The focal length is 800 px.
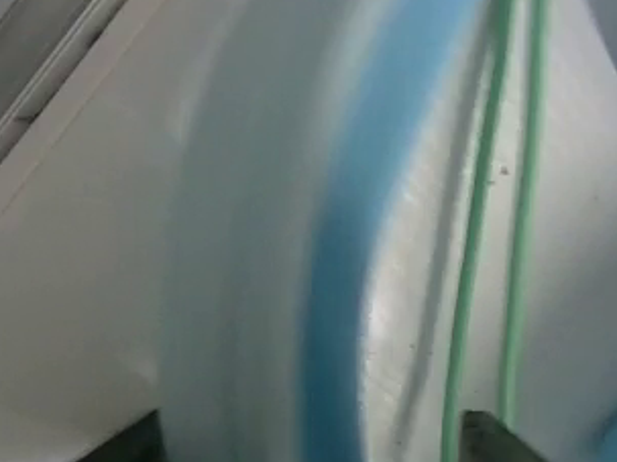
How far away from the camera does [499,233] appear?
0.585 ft

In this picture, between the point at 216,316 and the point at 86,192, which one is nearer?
the point at 216,316

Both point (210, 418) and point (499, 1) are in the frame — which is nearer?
point (210, 418)

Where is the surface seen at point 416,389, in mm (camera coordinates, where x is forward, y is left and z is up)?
(178, -25, -36)

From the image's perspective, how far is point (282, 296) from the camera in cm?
10.6

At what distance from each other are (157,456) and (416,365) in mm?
70

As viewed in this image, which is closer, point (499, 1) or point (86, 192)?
point (86, 192)

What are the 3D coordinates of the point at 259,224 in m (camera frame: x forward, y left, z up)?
(0.108, 0.007, 0.001)

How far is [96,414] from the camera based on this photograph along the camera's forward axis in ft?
0.473

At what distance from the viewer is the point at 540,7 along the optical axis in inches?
6.52

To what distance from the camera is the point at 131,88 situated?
13.3 centimetres

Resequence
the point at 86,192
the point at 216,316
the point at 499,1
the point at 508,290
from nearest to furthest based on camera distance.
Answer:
the point at 216,316
the point at 86,192
the point at 499,1
the point at 508,290

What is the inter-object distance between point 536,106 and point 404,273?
1.81 inches

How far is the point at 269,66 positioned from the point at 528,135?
0.081m

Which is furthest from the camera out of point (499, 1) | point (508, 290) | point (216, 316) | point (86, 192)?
point (508, 290)

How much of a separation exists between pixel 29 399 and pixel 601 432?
0.155 metres

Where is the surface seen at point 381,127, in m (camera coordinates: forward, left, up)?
(0.116, -0.010, 0.015)

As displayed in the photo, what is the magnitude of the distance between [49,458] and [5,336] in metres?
0.025

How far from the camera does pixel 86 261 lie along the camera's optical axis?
0.449 ft

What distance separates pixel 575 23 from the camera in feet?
0.565

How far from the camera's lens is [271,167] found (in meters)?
0.108

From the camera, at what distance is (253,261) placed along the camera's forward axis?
10.7 centimetres

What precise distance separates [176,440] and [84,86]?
0.188 feet
